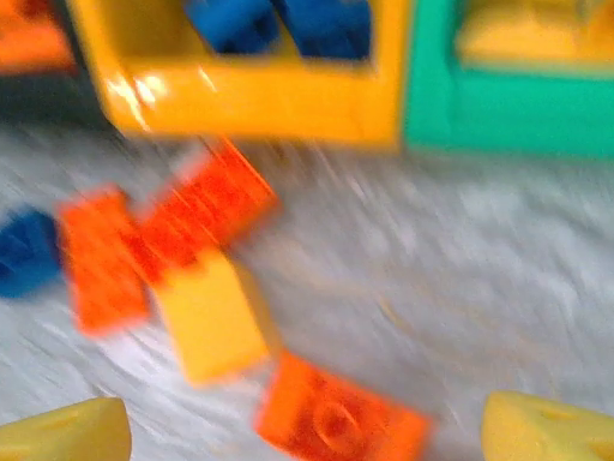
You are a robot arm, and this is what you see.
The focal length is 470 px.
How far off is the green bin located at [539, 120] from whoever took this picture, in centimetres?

~16.0 cm

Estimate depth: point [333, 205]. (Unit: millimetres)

~206 mm

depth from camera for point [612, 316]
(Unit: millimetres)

~176 mm

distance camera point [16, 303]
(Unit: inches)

~8.8 in

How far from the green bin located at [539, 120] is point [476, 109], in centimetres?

~2.1 cm

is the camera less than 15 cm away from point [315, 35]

no

